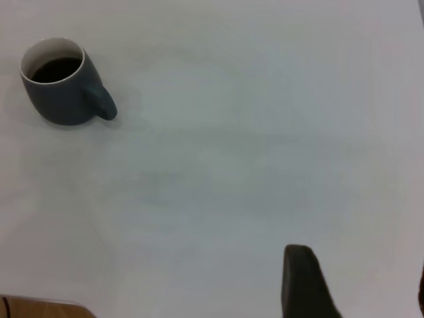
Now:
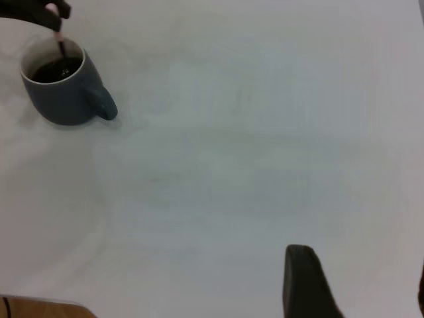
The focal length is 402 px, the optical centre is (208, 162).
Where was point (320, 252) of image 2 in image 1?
[319, 252]
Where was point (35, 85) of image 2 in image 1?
[34, 85]
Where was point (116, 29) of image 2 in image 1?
[116, 29]
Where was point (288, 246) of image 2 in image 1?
[287, 246]
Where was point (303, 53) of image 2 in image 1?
[303, 52]
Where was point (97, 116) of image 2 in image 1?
[96, 116]
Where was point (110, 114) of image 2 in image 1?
[109, 114]
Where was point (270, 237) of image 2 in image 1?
[270, 237]
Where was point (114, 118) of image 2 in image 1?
[113, 118]
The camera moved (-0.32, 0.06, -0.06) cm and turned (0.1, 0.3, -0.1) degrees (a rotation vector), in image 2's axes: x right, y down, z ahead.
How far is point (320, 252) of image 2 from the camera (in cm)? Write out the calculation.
Match in image 1: (319, 252)
Lens distortion: small
Corrected for the turn = (319, 252) rotated by (-0.1, -0.3, 0.1) degrees = (317, 253)
Shift in x = 317 - 320 = -3 px, too small to triangulate
Depth: about 49.9 cm
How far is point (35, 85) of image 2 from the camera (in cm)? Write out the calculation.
Match in image 1: (34, 85)
Lens distortion: small
Corrected for the turn = (34, 85) rotated by (-0.1, -0.3, 0.1) degrees = (32, 85)
Shift in x = 32 - 35 = -3 px, too small to triangulate
Depth: about 51.1 cm
